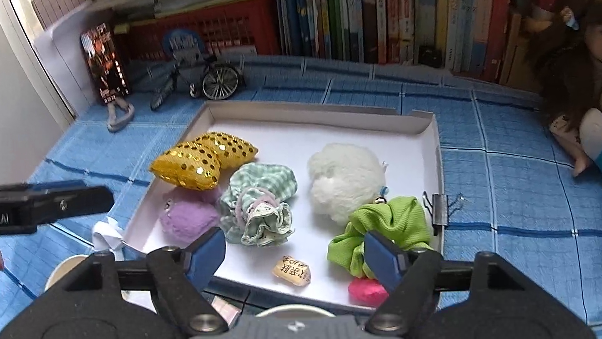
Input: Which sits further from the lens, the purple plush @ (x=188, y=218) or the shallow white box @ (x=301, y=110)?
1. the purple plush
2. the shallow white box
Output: 2.
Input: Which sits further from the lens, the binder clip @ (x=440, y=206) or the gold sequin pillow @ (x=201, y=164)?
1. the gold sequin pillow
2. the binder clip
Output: 1.
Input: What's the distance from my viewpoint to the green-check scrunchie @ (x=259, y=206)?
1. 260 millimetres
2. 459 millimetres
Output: 1.
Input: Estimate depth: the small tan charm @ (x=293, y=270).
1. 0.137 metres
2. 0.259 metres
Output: 2.
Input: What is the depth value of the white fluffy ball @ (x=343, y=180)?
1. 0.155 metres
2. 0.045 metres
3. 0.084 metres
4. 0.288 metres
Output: 4.
